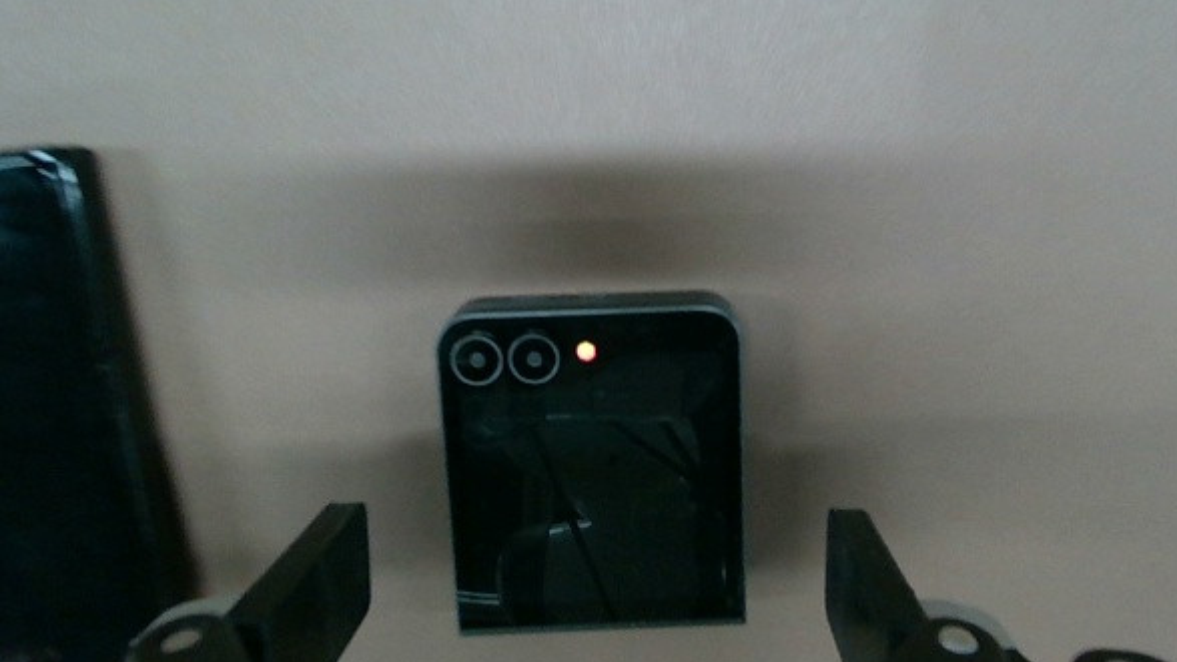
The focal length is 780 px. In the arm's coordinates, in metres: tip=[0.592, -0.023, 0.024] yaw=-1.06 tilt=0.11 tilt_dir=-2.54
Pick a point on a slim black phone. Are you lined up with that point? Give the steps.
Slim black phone: at (71, 404)
Going straight down, the gripper lands at: (602, 484)
Error right in the picture: about -0.128 m
Error up in the picture: about 0.020 m
Picture right, in the arm's axes = (cos(yaw), sin(yaw)) = (cos(-1.06), sin(-1.06)) = (0.489, -0.872)
Picture up, in the arm's axes = (-sin(yaw), cos(yaw)) = (0.872, 0.489)
Move = error right * picture right + error up * picture up = -0.128 * (0.489, -0.872) + 0.020 * (0.872, 0.489) = (-0.045, 0.121) m
Target = tip + move = (0.592, -0.023) + (-0.045, 0.121) = (0.547, 0.098) m
Distance to move = sqrt((-0.045)^2 + 0.121^2) = 0.129 m
Lined up (within 0.02 m)? 0.129 >= 0.02, so no
